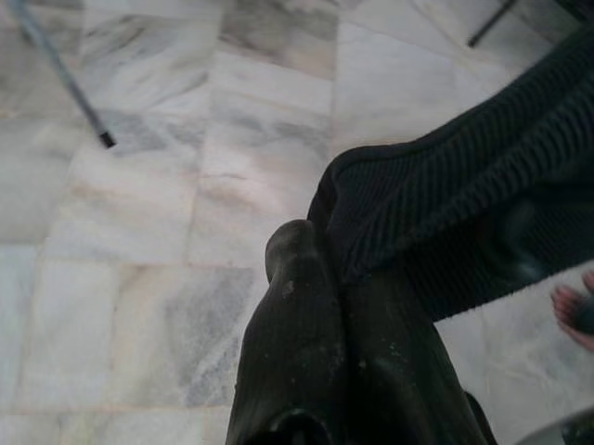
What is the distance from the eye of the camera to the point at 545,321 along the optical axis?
72.3 cm

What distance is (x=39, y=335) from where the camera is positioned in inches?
25.78

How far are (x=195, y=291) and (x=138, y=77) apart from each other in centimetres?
51.4

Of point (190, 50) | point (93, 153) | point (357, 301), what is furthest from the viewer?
point (190, 50)

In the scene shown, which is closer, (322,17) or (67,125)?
(67,125)

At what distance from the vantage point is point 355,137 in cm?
84.9

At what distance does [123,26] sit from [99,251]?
56.1 centimetres

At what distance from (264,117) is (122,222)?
37.5 cm

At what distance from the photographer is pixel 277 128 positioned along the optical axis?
84.1 cm

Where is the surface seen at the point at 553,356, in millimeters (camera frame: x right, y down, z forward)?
(475, 250, 697)

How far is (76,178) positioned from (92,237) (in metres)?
0.139

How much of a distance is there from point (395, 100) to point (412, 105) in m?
0.041

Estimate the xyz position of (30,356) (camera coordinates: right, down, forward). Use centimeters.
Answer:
(-46.0, 23.0, 64.3)

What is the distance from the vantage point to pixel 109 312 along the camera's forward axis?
67.6cm

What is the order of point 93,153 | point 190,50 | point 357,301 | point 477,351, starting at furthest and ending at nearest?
1. point 190,50
2. point 93,153
3. point 477,351
4. point 357,301

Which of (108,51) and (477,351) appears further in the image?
(108,51)

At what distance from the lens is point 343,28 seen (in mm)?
958

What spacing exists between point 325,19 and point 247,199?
1.761 feet

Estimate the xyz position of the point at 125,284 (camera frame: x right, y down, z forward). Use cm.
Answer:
(-32.0, 11.4, 69.5)

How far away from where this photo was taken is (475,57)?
963 mm

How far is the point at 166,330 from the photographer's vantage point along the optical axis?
0.674 m

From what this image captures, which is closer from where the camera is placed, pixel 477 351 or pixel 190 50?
pixel 477 351

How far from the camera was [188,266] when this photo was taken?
2.352 ft
